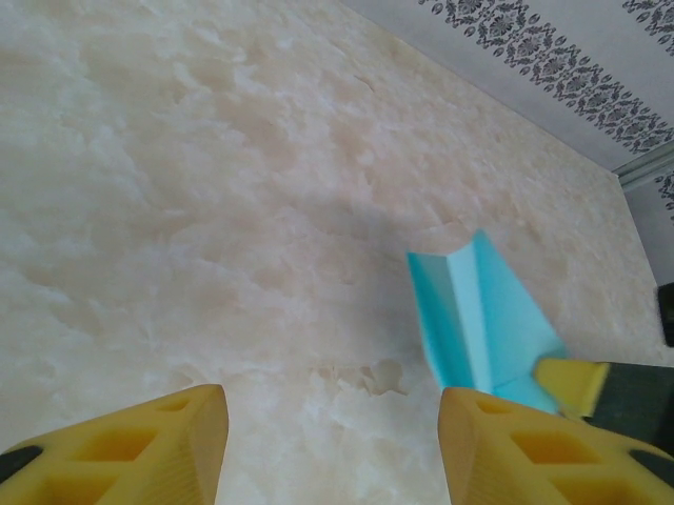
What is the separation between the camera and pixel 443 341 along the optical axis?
0.808 ft

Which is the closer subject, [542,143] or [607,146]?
[542,143]

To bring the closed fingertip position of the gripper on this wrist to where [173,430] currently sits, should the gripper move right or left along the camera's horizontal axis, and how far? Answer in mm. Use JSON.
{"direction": "left", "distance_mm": 27}

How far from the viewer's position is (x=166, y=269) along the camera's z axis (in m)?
0.257

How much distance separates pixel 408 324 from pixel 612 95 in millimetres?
576

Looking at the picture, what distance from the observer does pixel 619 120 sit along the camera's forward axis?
0.696 metres

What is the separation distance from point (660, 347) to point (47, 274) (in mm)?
747

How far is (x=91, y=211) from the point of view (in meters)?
0.245

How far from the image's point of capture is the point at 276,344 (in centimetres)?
27.7

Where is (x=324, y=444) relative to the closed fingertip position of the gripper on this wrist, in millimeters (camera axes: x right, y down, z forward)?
(-4, 89, 175)

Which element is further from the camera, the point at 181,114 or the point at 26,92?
the point at 181,114

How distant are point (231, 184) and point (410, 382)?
205 millimetres

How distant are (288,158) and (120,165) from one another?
0.131 m

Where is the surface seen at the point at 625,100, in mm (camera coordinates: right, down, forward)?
(474, -250, 658)

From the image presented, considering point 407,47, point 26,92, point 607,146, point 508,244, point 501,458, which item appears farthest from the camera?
point 607,146

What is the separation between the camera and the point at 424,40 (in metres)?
0.557

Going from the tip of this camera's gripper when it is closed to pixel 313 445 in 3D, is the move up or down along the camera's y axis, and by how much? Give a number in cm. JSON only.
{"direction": "down", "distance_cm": 8.7}

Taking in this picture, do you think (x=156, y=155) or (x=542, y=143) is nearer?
(x=156, y=155)

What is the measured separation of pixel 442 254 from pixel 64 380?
323mm

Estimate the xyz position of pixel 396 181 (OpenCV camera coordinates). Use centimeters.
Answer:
(6.6, -7.4, 41.1)

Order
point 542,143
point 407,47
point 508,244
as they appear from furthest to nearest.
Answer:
1. point 542,143
2. point 407,47
3. point 508,244

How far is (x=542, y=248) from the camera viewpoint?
51.9 cm

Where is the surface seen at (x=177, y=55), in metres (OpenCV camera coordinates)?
(-0.121, -0.159, 0.325)

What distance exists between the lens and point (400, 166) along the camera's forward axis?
42.4cm

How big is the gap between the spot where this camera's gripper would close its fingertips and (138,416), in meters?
0.041

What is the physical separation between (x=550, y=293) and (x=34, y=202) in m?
0.505

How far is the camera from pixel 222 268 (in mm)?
277
